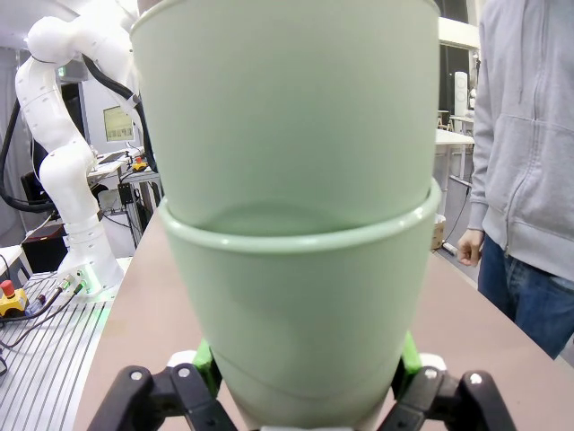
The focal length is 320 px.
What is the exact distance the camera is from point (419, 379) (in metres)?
0.091

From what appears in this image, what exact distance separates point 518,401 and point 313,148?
38.5 centimetres

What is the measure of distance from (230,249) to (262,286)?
0.011 m

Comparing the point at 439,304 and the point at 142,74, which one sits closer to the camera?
the point at 142,74

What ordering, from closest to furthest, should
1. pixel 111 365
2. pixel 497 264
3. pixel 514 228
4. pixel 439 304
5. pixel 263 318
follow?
pixel 263 318
pixel 111 365
pixel 439 304
pixel 514 228
pixel 497 264

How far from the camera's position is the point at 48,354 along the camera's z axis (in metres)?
0.547

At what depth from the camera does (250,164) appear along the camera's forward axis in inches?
2.34

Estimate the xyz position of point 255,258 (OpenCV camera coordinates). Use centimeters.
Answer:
(-0.6, 0.7, 6.5)

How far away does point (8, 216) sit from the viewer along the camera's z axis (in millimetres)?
3176

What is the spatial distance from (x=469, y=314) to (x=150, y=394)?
0.452 metres

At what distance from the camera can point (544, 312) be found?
462 mm

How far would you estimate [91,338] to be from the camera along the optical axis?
614 mm

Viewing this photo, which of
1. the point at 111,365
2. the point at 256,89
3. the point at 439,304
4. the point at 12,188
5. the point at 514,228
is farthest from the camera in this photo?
the point at 12,188

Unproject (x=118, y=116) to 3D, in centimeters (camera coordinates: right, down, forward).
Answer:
(-169.9, -110.0, 281.7)

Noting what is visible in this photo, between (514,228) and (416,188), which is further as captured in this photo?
(514,228)

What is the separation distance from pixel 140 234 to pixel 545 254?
255.4 cm

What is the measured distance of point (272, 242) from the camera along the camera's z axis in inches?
2.53

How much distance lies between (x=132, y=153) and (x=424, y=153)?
304.9 centimetres

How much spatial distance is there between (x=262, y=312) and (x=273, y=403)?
4.1 centimetres

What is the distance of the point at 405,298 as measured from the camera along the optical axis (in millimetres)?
80

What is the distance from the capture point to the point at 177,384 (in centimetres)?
9.0

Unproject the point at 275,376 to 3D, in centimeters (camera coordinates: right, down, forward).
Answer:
(-0.3, 4.2, 8.4)

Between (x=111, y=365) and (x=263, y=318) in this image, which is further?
(x=111, y=365)
